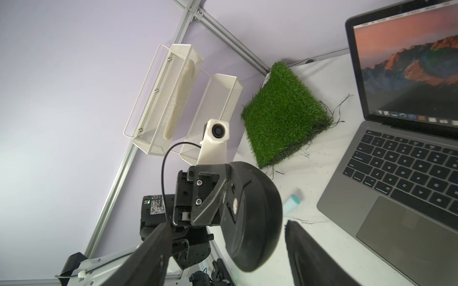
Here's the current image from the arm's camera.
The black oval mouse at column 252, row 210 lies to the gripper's right.
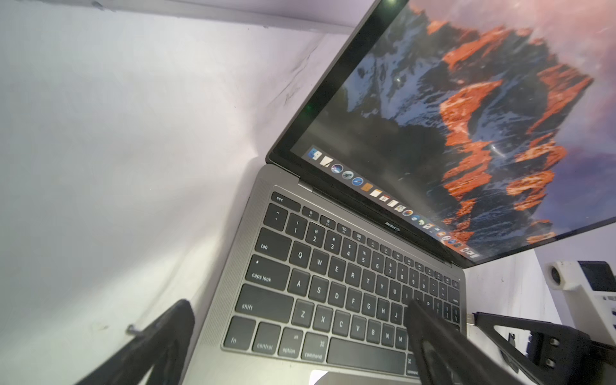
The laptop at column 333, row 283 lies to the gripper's right.
